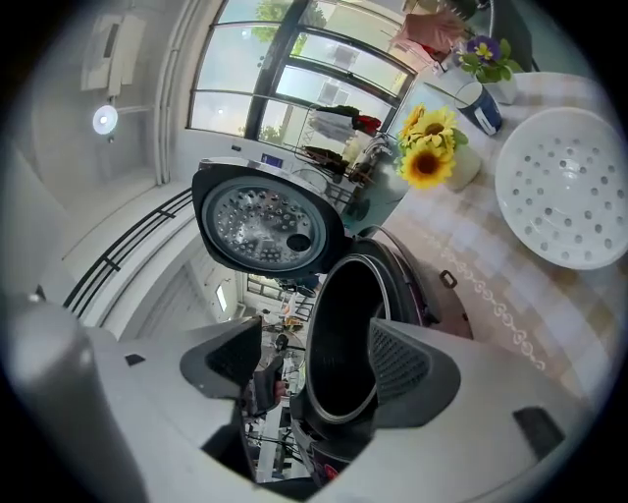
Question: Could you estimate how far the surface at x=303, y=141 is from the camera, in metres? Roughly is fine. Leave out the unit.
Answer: 2.4

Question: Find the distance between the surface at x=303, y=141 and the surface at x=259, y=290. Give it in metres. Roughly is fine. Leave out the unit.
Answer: 5.8

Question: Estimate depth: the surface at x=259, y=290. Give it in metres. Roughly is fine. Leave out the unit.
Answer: 6.2

